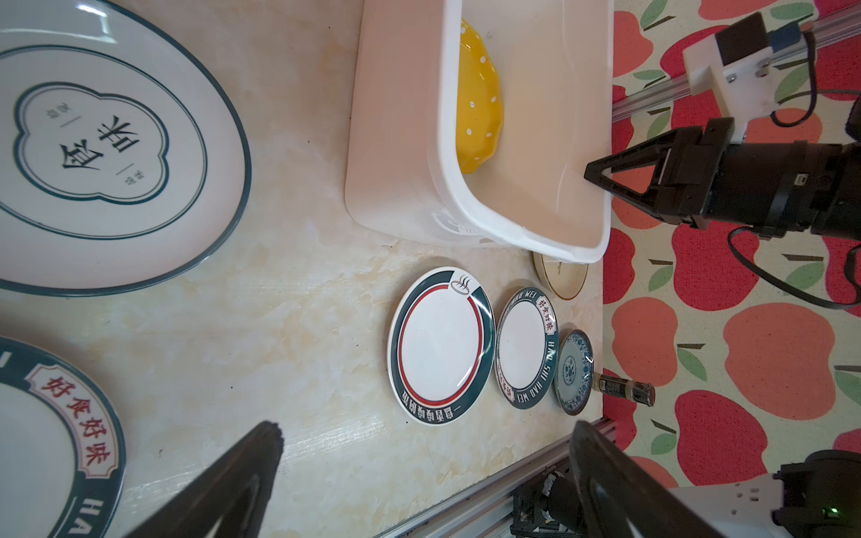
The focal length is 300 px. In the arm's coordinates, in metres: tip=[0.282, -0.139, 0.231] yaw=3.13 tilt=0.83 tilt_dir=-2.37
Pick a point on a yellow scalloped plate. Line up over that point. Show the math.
Yellow scalloped plate: at (489, 96)
Spot straight below the gripper: (267, 342)
Gap right in the picture ≈ 0.223 m
Gap up in the picture ≈ 0.265 m
Picture right, in the arm's axes = (cos(yaw), sin(yaw)) = (cos(3.13), sin(3.13)) = (-1.000, 0.012)
Picture up, in the arm's axes = (-sin(yaw), cos(yaw)) = (-0.012, -1.000)
Move = gap right · picture right + gap up · picture up = 0.223 · (-1.000, 0.012) + 0.265 · (-0.012, -1.000) = (-0.226, -0.262) m
Target = tip + move = (0.282, -0.139) + (-0.226, -0.262) = (0.056, -0.401) m
Length of the move = √((-0.226)² + (-0.262)²) = 0.346 m
Lined up before the move (within 0.02 m)? 0.346 ≥ 0.02, so no
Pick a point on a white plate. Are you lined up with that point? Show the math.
White plate: at (127, 159)
Spot straight below the gripper: (267, 342)
Gap right in the picture ≈ -0.096 m
Gap up in the picture ≈ 0.130 m
Picture right, in the arm's axes = (cos(yaw), sin(yaw)) = (cos(3.13), sin(3.13)) = (-1.000, 0.012)
Picture up, in the arm's axes = (-sin(yaw), cos(yaw)) = (-0.012, -1.000)
Move = gap right · picture right + gap up · picture up = -0.096 · (-1.000, 0.012) + 0.130 · (-0.012, -1.000) = (0.094, -0.131) m
Target = tip + move = (0.282, -0.139) + (0.094, -0.131) = (0.376, -0.270) m
Length of the move = √(0.094² + (-0.131)²) = 0.161 m
Lined up (within 0.02 m)? 0.161 ≥ 0.02, so no
